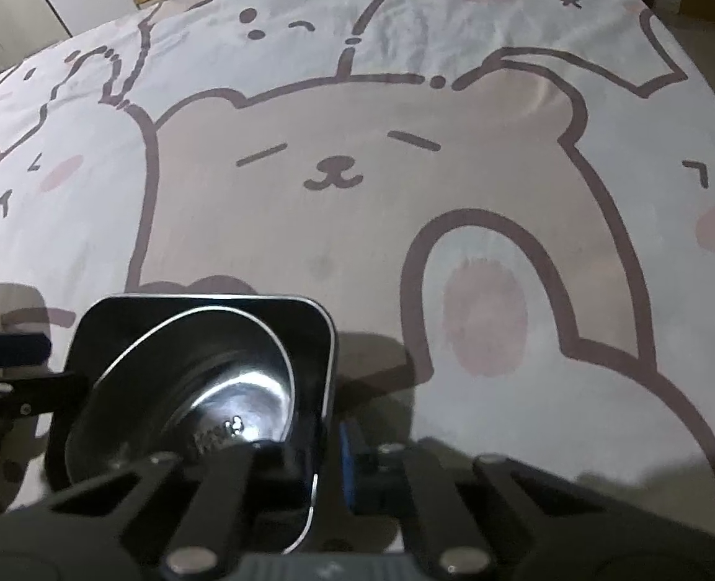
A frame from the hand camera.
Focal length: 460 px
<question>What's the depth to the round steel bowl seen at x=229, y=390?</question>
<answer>Approximately 19.9 cm.</answer>
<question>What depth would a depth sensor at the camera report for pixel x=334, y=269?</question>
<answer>It's 25.0 cm away.</answer>
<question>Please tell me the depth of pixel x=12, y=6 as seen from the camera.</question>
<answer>Somewhere near 153.5 cm.</answer>
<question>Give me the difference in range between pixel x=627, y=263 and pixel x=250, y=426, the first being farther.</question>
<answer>Something like 3.5 cm.</answer>
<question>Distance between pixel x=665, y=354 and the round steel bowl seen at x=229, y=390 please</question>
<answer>Around 21.8 cm, point to point.</answer>
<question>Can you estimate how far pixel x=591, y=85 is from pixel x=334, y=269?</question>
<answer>It comes to 24.1 cm.</answer>
